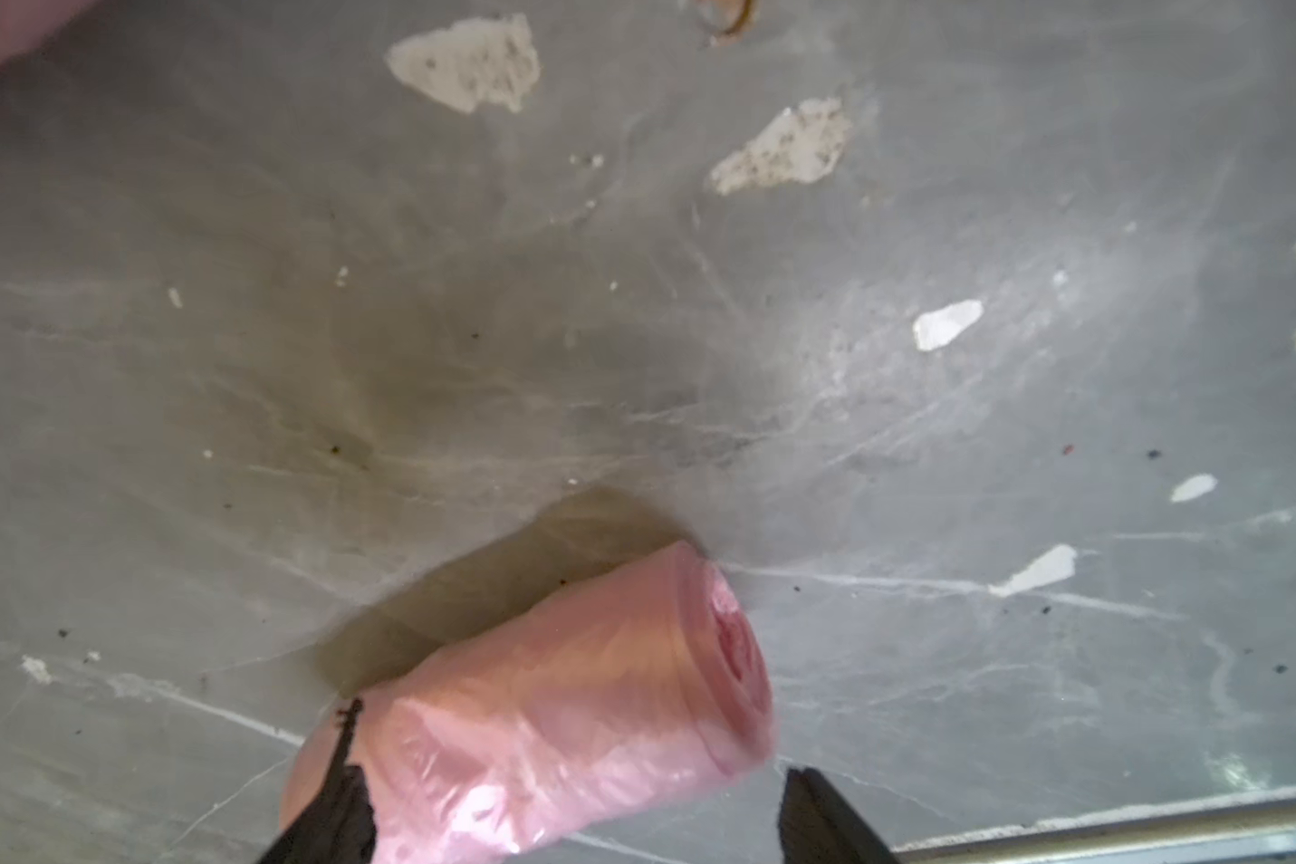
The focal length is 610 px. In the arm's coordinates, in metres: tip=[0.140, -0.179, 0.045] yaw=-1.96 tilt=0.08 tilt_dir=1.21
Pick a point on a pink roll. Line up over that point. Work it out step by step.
Pink roll: at (498, 786)
Spot straight below the gripper: (572, 747)
Offset right in the picture ≈ -0.013 m
Offset up in the picture ≈ -0.012 m
Picture right, in the arm's axes = (cos(yaw), sin(yaw)) = (cos(-1.96), sin(-1.96)) = (-0.379, -0.925)
Picture up, in the arm's axes = (-sin(yaw), cos(yaw)) = (0.925, -0.379)
Move = offset right × picture right + offset up × picture up = -0.013 × (-0.379, -0.925) + (-0.012) × (0.925, -0.379) = (-0.006, 0.017) m
Goal = tip + move = (0.140, -0.179) + (-0.006, 0.017) = (0.134, -0.162) m
Length of the move = √((-0.006)² + 0.017²) = 0.018 m
Already lined up (within 0.02 m)? 0.018 < 0.02, so yes
